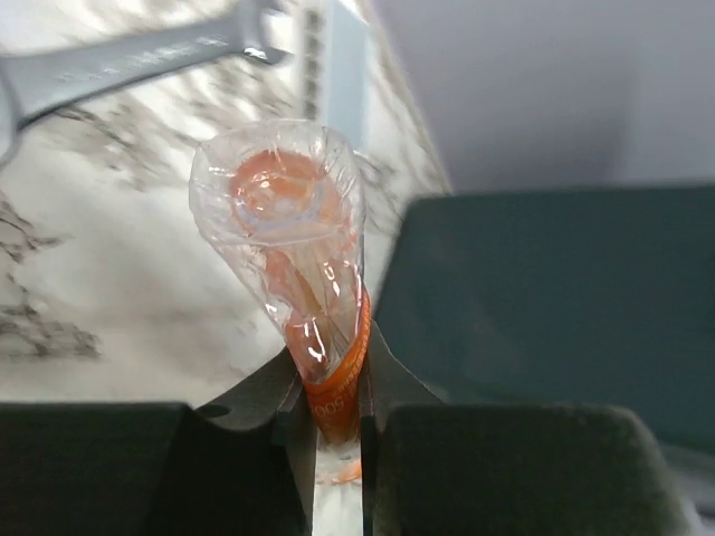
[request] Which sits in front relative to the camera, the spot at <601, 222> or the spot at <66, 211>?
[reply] The spot at <66, 211>.
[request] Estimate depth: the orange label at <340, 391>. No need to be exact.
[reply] 107 millimeters.
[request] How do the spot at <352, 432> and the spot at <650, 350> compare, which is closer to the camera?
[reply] The spot at <352, 432>.
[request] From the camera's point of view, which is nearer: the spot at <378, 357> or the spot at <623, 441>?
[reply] The spot at <623, 441>.
